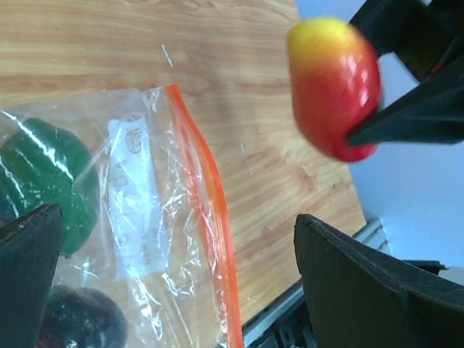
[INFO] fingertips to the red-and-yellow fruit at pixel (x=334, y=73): 0.17 m
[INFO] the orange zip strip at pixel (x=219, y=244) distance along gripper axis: 0.13 m
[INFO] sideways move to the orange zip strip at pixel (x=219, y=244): right: 0.04 m
